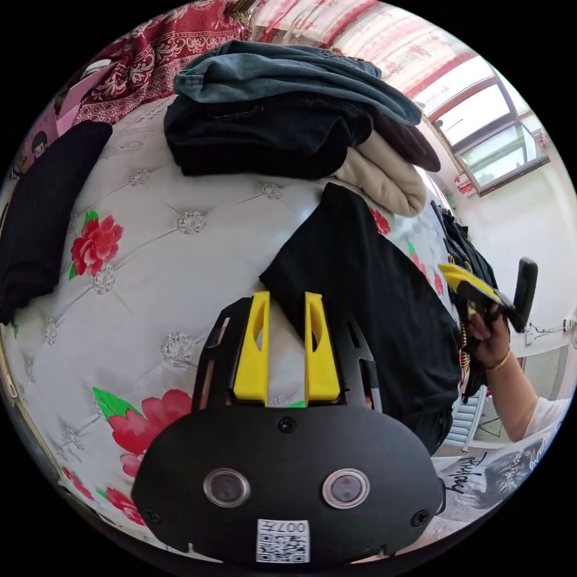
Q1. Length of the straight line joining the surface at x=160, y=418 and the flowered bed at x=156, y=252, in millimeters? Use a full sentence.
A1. Measured in 3D, the distance from the surface at x=160, y=418 to the flowered bed at x=156, y=252 is 149 millimeters.

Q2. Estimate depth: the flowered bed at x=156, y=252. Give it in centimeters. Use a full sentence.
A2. The flowered bed at x=156, y=252 lies at roughly 12.4 centimeters from the camera.

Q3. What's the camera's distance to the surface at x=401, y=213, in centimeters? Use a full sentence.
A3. The range from the camera to the surface at x=401, y=213 is 30.0 centimeters.

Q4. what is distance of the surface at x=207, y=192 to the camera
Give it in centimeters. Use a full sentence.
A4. Along the camera's viewing axis, the surface at x=207, y=192 is 15.7 centimeters out.

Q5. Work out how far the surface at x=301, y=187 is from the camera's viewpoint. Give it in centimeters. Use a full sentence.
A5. The depth of the surface at x=301, y=187 is 21.8 centimeters.

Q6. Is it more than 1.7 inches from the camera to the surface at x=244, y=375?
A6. yes

